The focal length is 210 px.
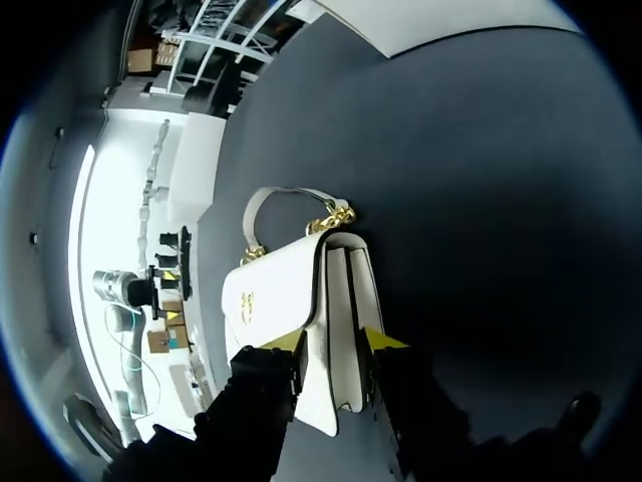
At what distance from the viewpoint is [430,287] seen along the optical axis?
119 mm

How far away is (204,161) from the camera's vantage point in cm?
51.6

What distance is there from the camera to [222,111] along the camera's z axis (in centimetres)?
132.9

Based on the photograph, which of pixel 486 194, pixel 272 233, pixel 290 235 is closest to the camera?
pixel 486 194

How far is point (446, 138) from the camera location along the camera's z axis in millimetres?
109

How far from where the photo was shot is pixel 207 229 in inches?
23.07

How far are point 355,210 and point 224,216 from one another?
0.380 m

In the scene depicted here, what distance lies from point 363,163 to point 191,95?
315.8 centimetres

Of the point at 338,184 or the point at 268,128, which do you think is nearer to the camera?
the point at 338,184

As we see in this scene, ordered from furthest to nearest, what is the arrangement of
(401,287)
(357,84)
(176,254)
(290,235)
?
(176,254)
(290,235)
(357,84)
(401,287)

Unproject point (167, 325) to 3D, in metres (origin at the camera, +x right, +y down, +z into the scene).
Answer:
(-1.970, 0.915, 1.842)

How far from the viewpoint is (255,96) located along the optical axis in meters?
0.384

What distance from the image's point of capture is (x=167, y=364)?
6.430ft

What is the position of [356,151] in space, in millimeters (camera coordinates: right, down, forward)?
(21, -82, 165)

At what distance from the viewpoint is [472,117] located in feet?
0.308

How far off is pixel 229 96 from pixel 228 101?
0.056 m

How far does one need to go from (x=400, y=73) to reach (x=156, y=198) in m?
2.309

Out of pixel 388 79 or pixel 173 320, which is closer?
pixel 388 79

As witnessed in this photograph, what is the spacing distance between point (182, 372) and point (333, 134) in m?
3.456

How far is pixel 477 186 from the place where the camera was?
98mm

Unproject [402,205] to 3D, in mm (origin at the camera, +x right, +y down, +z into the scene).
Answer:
(47, -29, 135)

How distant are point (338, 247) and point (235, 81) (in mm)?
2132
